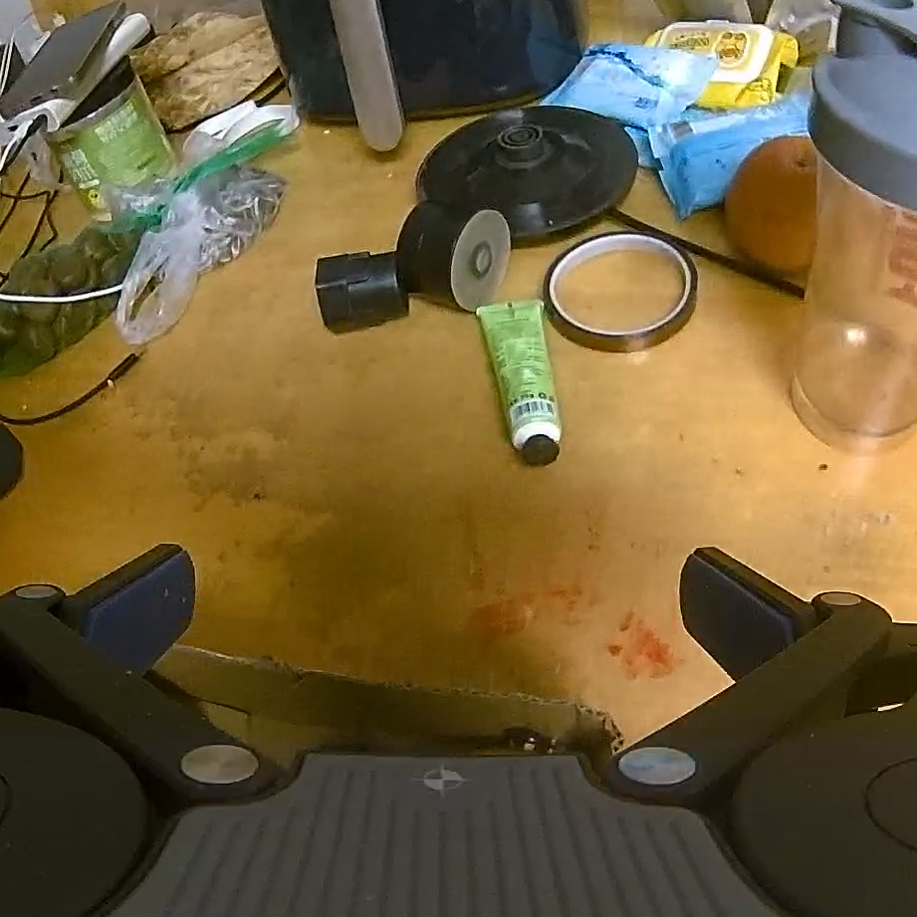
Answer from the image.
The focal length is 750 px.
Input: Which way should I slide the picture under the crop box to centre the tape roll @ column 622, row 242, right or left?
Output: Left
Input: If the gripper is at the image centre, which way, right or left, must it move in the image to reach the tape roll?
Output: Right
